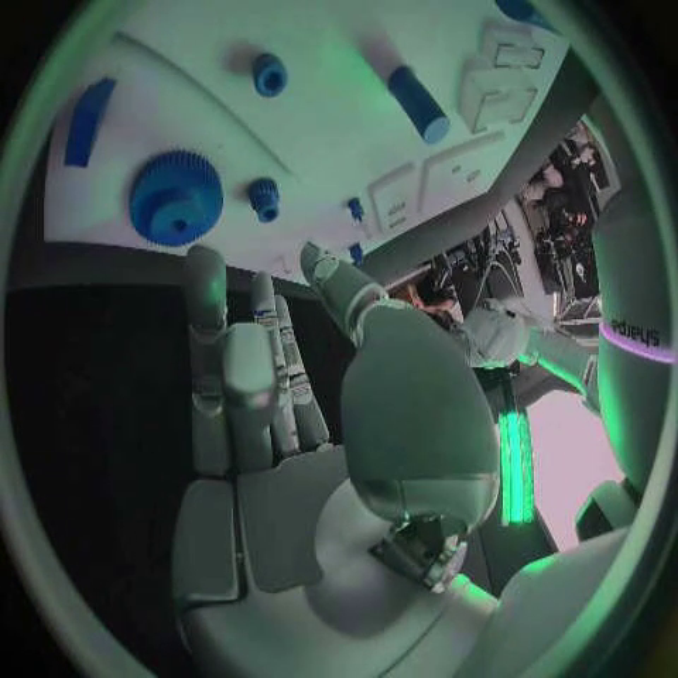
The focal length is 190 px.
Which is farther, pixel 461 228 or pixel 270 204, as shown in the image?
pixel 461 228

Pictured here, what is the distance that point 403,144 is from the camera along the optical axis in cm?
12.7

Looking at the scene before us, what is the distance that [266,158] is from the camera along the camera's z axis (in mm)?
101

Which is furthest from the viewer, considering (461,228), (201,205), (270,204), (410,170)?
(461,228)

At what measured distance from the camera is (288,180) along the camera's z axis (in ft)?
0.42

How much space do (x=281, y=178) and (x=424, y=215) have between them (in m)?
0.25

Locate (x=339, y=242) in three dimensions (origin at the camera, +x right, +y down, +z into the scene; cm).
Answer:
(0.9, -11.2, 26.1)

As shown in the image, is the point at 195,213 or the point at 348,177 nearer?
the point at 195,213

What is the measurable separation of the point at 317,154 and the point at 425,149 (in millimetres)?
114

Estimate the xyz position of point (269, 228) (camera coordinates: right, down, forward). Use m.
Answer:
(-0.063, -0.087, 0.168)

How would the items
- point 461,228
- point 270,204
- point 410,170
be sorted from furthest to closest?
point 461,228 → point 410,170 → point 270,204

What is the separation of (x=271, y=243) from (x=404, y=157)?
155mm

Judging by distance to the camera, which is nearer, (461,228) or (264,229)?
(264,229)

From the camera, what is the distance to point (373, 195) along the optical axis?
0.18 metres

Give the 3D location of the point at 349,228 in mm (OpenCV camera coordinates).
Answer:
(22, -117, 235)

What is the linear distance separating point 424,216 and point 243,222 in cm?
27.8

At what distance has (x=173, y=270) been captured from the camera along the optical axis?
15.3cm

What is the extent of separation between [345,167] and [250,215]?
3.41 inches

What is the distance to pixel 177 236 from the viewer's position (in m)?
0.09

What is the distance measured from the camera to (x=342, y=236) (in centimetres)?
24.9

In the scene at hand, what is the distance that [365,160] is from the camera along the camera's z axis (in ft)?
0.44

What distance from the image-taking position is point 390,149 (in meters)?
0.13
